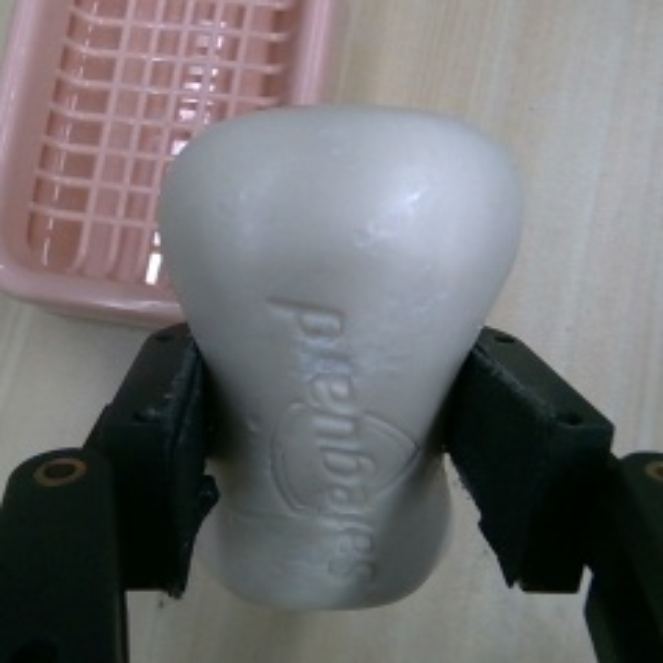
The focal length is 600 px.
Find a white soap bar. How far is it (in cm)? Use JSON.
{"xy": [338, 208], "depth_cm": 7.3}
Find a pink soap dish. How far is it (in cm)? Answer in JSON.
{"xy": [128, 70], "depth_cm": 17.3}
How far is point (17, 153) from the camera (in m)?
0.160
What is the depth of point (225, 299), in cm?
8.0
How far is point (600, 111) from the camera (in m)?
0.175
